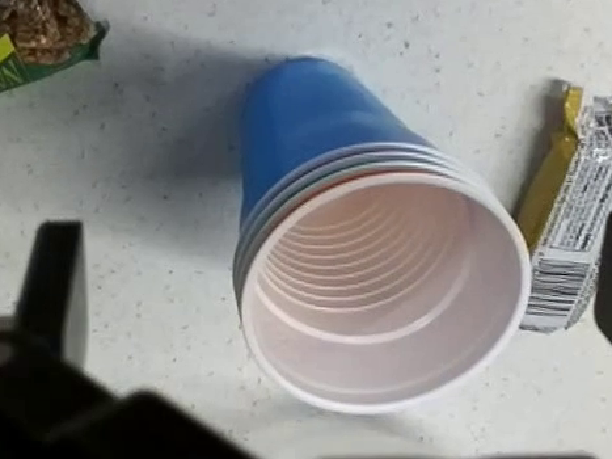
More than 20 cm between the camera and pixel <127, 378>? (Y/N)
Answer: Y
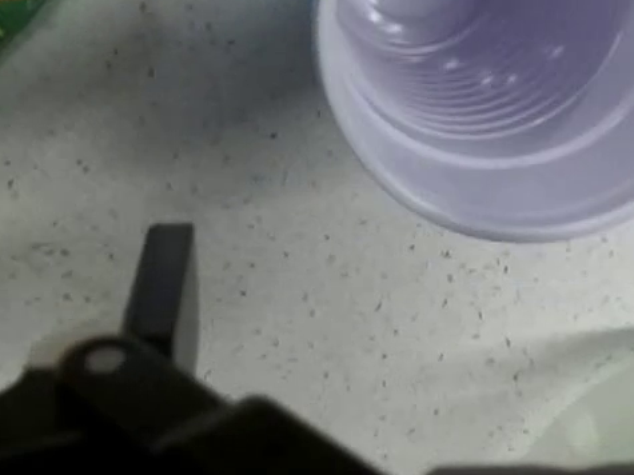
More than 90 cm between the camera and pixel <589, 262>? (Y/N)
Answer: N
